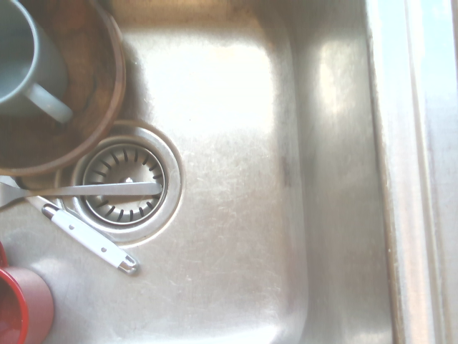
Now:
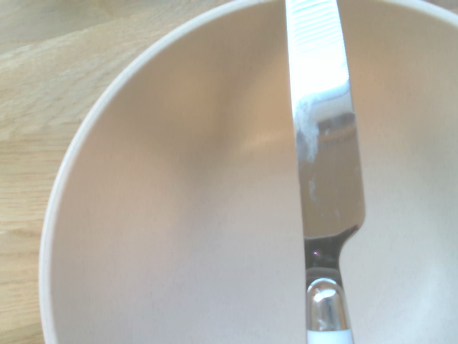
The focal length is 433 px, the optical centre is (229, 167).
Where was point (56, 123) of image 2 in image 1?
out of view
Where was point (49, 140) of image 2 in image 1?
out of view
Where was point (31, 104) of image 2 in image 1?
out of view
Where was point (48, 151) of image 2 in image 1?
out of view
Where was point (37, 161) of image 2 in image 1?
out of view
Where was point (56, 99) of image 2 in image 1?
out of view
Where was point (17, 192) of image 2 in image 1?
out of view
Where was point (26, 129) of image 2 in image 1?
out of view
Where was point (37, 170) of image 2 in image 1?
out of view
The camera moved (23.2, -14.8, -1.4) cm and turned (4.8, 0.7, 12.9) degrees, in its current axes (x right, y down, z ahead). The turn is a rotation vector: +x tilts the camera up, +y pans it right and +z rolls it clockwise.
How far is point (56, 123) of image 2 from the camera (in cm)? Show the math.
Same point in image 1: out of view, so can't triangulate
Depth ~ 25.3 cm
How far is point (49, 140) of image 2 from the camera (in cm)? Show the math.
Same point in image 1: out of view, so can't triangulate
Depth ~ 25.1 cm
